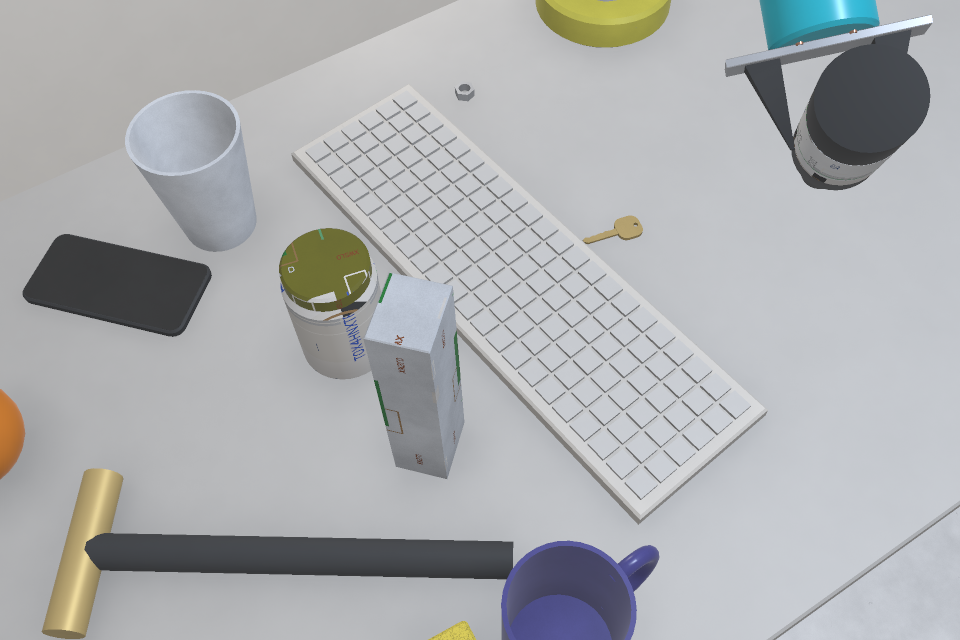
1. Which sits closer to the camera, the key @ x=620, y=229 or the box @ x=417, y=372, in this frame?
The box.
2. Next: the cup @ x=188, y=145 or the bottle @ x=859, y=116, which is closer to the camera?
The bottle.
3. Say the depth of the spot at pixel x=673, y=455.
Around 66.4 cm.
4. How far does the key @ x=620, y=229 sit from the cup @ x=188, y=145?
Around 36.0 cm.
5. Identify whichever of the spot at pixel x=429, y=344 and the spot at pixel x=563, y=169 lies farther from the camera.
The spot at pixel x=563, y=169.
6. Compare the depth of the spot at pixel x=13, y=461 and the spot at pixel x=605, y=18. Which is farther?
The spot at pixel x=605, y=18.
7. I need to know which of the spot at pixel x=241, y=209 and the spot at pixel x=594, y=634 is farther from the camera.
The spot at pixel x=241, y=209.
